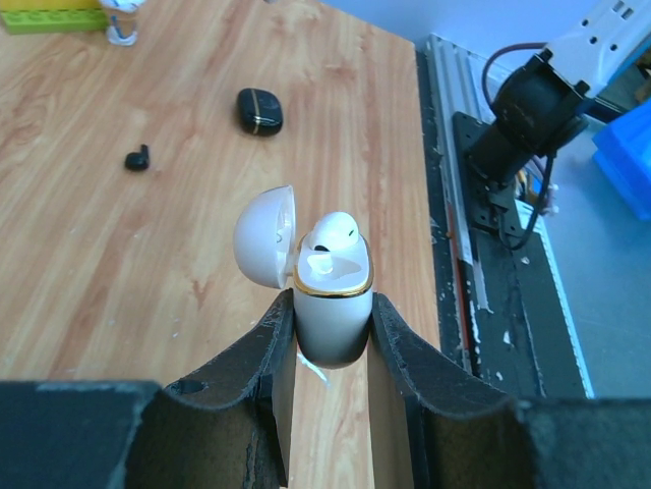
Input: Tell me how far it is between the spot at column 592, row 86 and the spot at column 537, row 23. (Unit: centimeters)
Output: Roughly 38.1 cm.
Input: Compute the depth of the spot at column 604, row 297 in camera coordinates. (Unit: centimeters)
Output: Approximately 49.4 cm.
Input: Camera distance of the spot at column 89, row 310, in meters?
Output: Maybe 0.285 m.
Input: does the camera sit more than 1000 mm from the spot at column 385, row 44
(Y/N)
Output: N
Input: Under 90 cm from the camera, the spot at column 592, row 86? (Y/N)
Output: Y
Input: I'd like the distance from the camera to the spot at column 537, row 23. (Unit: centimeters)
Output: It's about 70.0 cm away.
